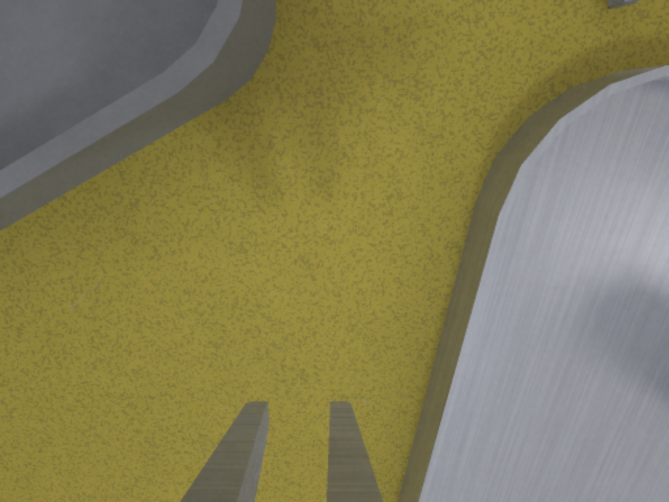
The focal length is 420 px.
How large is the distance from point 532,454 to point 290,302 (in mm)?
146

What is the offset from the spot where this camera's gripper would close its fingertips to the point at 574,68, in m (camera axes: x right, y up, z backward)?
(0.100, 0.109, -0.056)

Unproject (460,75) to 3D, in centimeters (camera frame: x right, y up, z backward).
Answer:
(4.8, 6.6, -16.1)

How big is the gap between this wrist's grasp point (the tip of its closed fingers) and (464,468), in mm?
152

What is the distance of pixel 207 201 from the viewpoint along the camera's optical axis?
0.566 feet

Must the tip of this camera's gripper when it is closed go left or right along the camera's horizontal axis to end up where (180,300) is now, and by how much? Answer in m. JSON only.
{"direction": "left", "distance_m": 0.058}

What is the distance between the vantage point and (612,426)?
211 mm

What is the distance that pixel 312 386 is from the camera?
0.202m

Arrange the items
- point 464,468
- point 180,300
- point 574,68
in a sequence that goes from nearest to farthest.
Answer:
point 574,68 < point 180,300 < point 464,468

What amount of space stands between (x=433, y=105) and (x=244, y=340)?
0.128m

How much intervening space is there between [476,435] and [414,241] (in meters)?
0.106

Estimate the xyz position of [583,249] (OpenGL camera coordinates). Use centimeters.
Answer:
(10.6, 0.1, -18.1)

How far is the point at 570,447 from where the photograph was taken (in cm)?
21.4

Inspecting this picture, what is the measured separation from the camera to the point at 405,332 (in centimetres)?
19.4

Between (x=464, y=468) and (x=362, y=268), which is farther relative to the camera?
(x=464, y=468)

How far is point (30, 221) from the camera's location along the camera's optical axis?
0.173 m

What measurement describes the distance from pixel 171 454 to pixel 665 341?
24.2 centimetres

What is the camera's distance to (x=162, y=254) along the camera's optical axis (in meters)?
0.179

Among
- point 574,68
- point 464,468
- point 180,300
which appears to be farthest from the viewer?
point 464,468

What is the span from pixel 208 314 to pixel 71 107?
0.096m

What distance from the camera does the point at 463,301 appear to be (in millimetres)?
175

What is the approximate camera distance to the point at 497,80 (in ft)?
0.530

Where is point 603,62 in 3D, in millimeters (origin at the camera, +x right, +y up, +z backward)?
(102, 71, -161)

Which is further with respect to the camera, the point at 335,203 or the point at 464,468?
the point at 464,468

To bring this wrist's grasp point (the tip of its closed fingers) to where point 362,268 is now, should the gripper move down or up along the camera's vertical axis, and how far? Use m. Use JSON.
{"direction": "up", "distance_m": 0.032}

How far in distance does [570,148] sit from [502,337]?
0.086m

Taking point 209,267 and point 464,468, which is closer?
point 209,267
